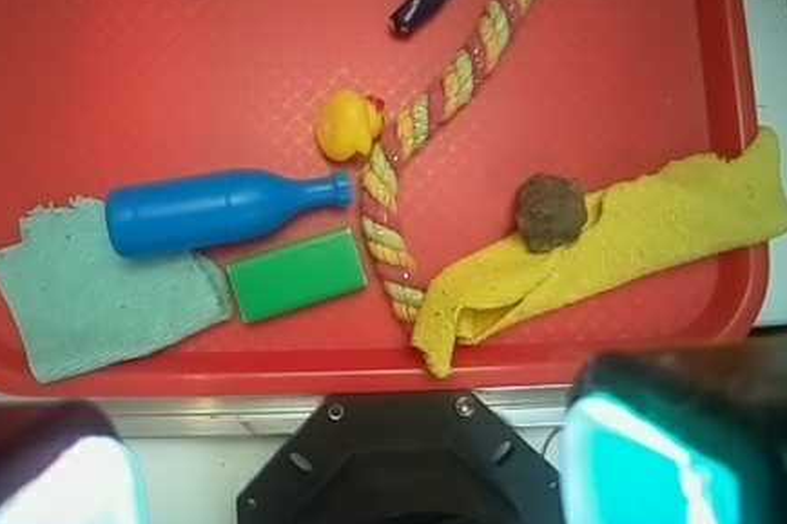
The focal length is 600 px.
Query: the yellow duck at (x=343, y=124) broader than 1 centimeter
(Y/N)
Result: Y.
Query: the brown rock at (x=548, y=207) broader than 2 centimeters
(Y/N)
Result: Y.
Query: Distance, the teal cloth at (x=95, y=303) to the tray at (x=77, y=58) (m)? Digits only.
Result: 0.124
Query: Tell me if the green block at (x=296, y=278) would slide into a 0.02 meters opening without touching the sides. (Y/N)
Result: N.
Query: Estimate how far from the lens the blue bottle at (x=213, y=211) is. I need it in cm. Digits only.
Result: 26.7
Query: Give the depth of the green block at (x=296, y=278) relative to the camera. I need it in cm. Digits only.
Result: 28.0
